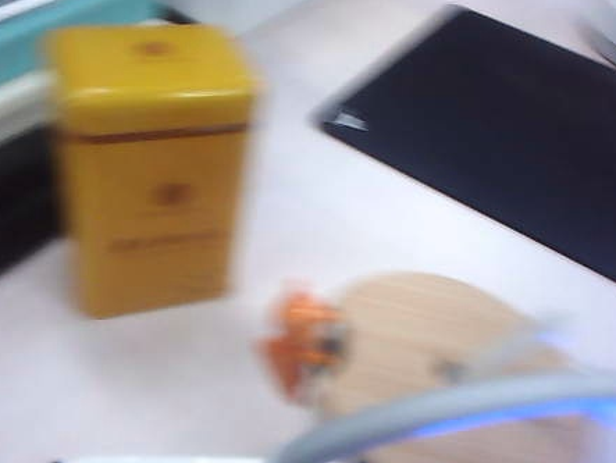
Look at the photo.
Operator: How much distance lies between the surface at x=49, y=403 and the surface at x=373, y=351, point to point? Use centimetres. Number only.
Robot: 15.2
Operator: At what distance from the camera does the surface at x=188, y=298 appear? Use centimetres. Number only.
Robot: 33.7
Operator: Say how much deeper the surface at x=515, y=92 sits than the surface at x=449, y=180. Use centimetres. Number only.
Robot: 11.7
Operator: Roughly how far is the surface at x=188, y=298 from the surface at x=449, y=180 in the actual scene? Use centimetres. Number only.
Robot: 22.3
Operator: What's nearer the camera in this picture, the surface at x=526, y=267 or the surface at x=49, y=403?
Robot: surface at x=49, y=403
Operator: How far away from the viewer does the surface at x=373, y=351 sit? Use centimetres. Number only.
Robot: 23.9
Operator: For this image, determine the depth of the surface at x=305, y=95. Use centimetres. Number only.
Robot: 51.4
